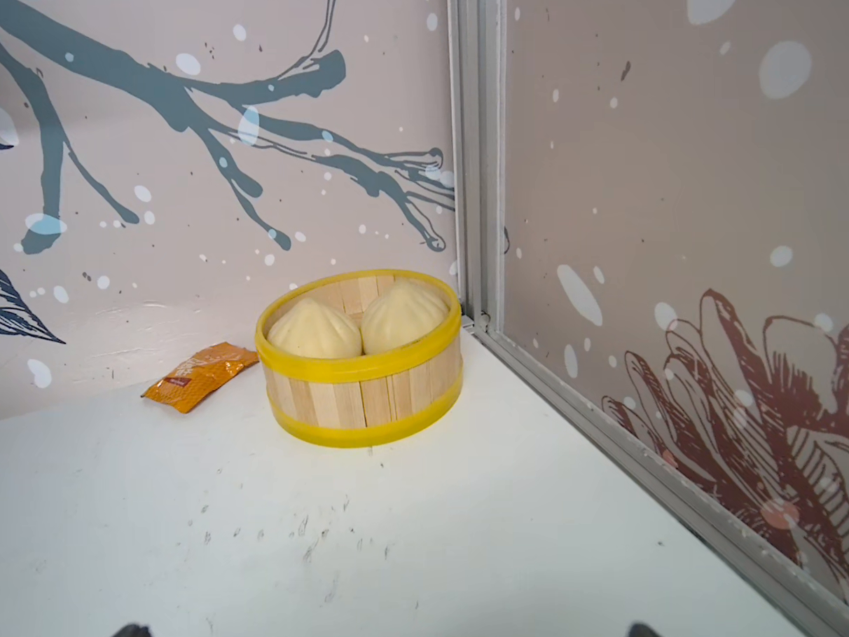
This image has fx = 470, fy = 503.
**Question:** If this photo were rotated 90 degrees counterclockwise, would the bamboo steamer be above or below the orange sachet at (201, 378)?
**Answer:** above

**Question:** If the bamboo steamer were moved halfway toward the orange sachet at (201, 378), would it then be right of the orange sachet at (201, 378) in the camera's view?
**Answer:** yes

